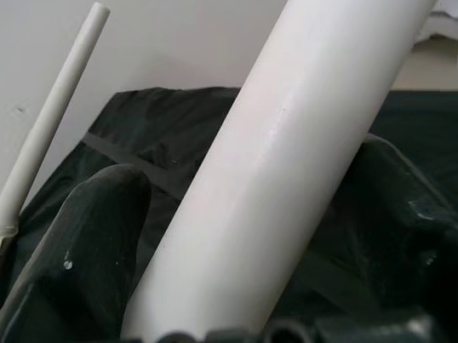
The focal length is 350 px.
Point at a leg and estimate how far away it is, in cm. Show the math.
Position in the image: (280, 148)
Opposite edges: (234, 103), (349, 164)
Apparent size = √((349 - 234)² + (164 - 103)²) = 130 px
Real size ≈ 3.0 cm
Depth = focal length × real size / apparent size = 350 × 3.0 / 130 = 8.1 cm
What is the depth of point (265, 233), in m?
0.074
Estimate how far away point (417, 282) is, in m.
0.061
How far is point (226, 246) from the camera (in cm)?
7.4
